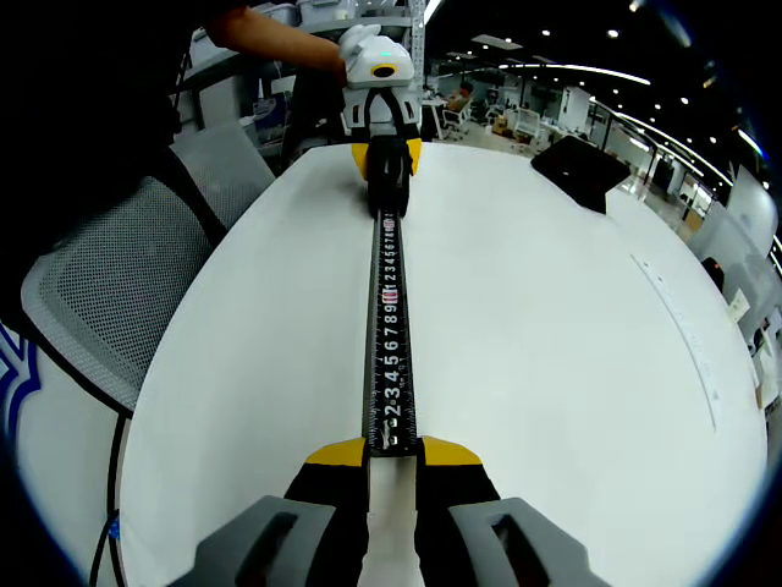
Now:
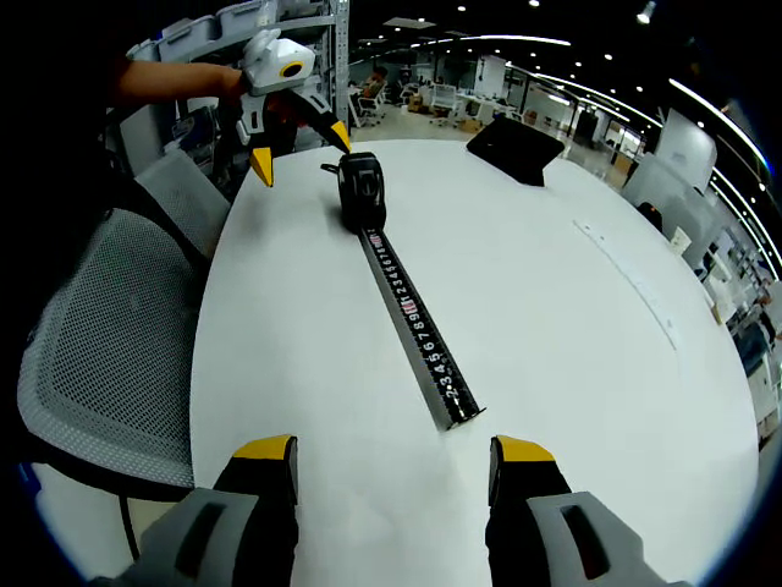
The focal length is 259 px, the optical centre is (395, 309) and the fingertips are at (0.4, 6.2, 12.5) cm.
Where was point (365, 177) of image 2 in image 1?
[388, 157]
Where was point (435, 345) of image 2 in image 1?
[399, 346]
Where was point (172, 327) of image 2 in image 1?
[176, 279]
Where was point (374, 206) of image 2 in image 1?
[395, 188]
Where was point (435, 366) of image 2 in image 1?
[388, 371]
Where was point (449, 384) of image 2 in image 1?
[394, 396]
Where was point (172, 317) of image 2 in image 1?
[180, 271]
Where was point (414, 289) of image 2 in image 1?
[405, 279]
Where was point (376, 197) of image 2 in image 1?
[399, 179]
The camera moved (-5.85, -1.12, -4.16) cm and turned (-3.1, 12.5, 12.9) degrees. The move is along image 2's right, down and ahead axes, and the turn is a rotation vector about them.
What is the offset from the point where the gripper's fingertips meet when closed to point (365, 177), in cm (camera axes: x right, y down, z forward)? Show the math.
Same point in image 1: (388, 157)
Lens distortion: significant, but it mostly cancels in the depth
With the camera's turn undone = (388, 157) rotated by (3.1, -12.5, -12.9) degrees = (290, 142)
Parallax in x = 290 - 365 = -75 px
Pixels from centre = 290 - 395 = -105 px
Depth = (focal length × move right - pixels from centre × move ahead) / parallax = (259 × (-5.85) - (-105) × (-4.16)) / (-75) = (-1515.15 - 436.8) / (-75) = -1951.95 / (-75) = 26.0 cm
Right of the camera ≈ -3.3 cm
Down from the camera ≈ -14.6 cm
Offset = (right, down, depth) - fingertips = (-3.3, -14.6, 26.0) - (0.4, 6.2, 12.5) = (-3.7, -20.8, 13.5) cm
Between the fingers? no
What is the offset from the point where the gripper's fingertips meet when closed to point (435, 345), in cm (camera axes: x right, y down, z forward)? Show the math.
Same point in image 1: (399, 346)
Lens distortion: small
With the camera's turn undone = (399, 346) rotated by (3.1, -12.5, -12.9) degrees = (349, 337)
Parallax in x = 349 - 435 = -86 px
Pixels from centre = 349 - 395 = -46 px
Depth = (focal length × move right - pixels from centre × move ahead) / parallax = (259 × (-5.85) - (-46) × (-4.16)) / (-86) = (-1515.15 - 191.36) / (-86) = -1706.51 / (-86) = 19.8 cm
Right of the camera = (x - centre x) × depth / focal length = (435 - 395) × 19.8 / 259 = 3.1 cm
Down from the camera = (y - centre y) × depth / focal length = (345 - 309) × 19.8 / 259 = 2.8 cm
Offset = (right, down, depth) - fingertips = (3.1, 2.8, 19.8) - (0.4, 6.2, 12.5) = (2.7, -3.4, 7.3) cm
Between the fingers? no
